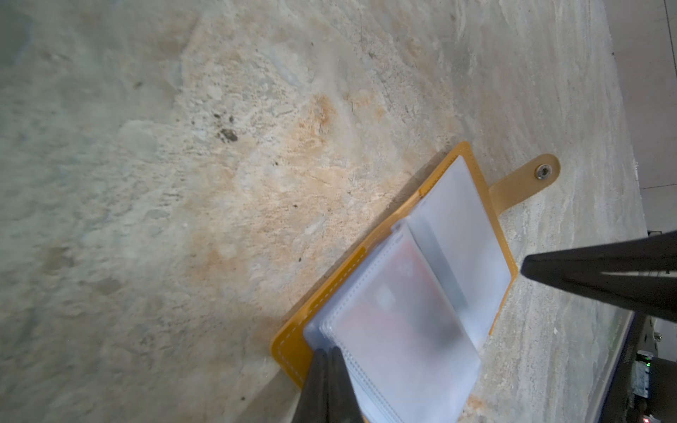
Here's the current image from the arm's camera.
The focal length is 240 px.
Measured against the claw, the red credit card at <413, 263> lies right.
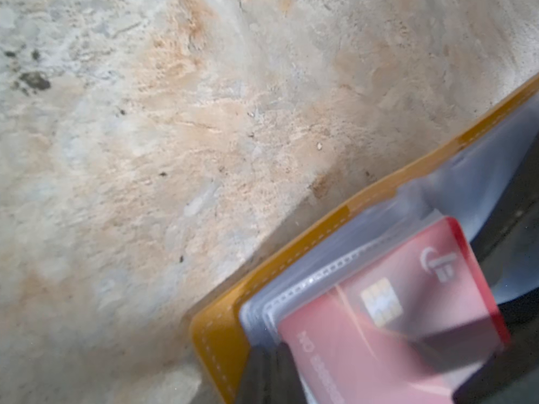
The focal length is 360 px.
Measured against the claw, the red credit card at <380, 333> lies right.
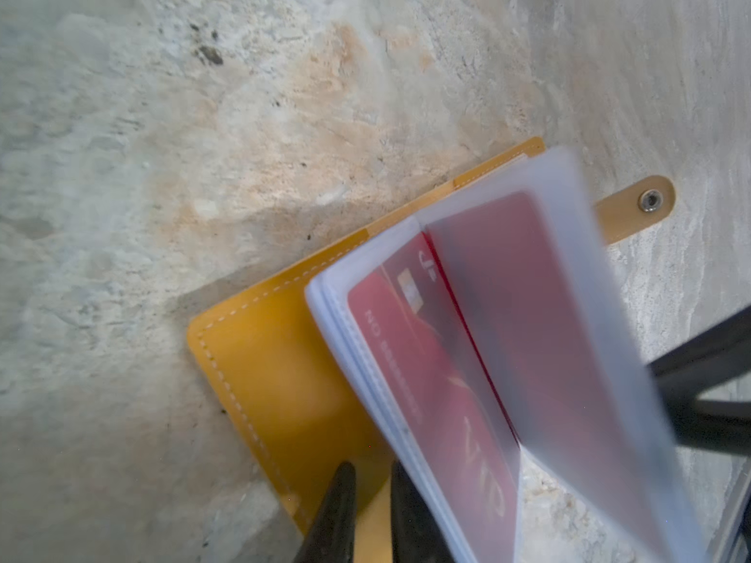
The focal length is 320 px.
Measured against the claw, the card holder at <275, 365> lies left.
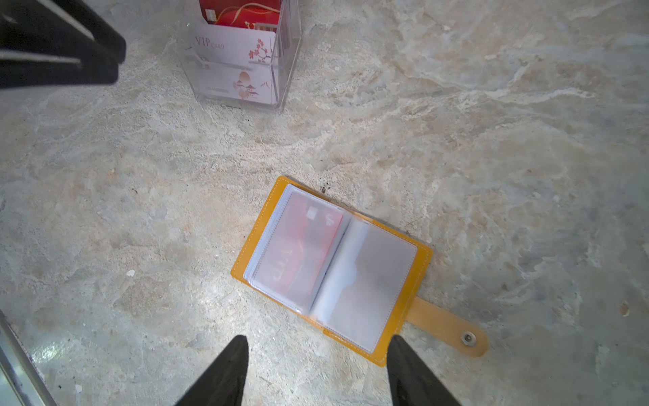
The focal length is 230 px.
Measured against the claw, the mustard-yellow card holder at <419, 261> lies right.
